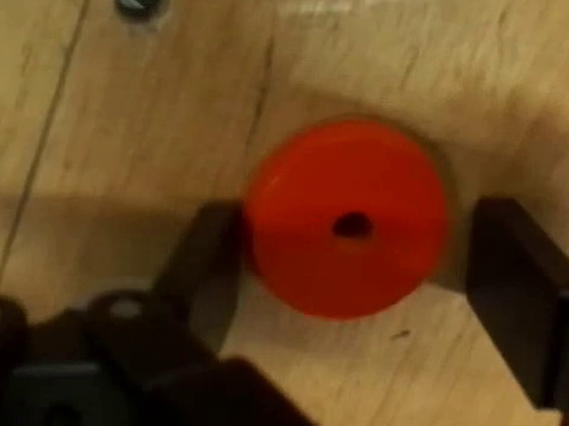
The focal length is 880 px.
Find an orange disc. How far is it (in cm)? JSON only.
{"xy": [346, 205], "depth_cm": 15.5}
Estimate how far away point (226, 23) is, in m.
0.150
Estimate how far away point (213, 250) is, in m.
0.142
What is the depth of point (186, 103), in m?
0.154
